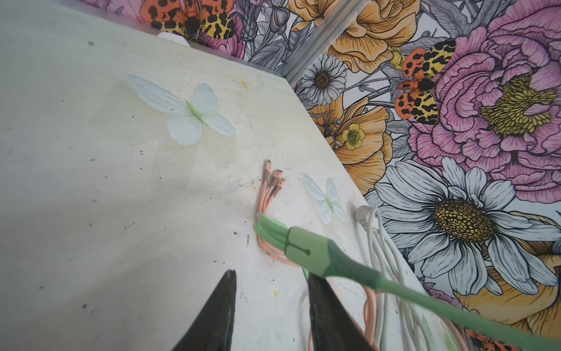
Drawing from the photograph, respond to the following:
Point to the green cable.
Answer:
[306, 249]

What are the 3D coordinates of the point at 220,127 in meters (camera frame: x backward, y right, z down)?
(-0.243, -0.066, -0.048)

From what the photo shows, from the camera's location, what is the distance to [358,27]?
47.7 cm

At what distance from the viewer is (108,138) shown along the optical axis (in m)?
0.149

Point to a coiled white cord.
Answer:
(373, 237)

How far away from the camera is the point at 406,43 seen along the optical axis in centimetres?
43.3

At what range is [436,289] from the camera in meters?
0.484

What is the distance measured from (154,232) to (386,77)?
0.538 meters

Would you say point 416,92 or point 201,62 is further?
point 416,92

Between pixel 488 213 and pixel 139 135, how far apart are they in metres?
0.619

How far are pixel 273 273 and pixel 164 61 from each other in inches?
9.98

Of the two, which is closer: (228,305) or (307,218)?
(228,305)

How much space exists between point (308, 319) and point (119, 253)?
0.549 feet

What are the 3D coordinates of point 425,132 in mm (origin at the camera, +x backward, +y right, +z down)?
(-441, 340, -78)

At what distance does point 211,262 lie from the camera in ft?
0.505

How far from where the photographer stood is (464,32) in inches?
15.02

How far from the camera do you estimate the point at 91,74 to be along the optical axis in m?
0.165

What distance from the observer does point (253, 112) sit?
31.7cm

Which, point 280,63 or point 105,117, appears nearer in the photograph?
point 105,117
